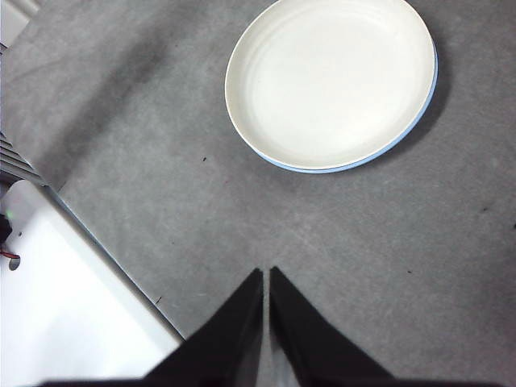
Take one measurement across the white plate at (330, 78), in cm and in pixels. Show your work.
Actual span ≈ 20.4 cm
Edge pixels: (225, 86), (434, 86)
Span in the image = 434 − 225 = 209 px
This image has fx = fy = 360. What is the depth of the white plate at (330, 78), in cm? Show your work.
Depth = focal length × actual span / span in the image = 360 × 20.4 / 209 = 35.1 cm
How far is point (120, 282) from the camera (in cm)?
39.9
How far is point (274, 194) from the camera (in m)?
0.369
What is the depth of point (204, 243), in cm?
37.9
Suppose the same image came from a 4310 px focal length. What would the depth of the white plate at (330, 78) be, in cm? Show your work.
Depth = focal length × actual span / span in the image = 4310 × 20.4 / 209 = 420.7 cm
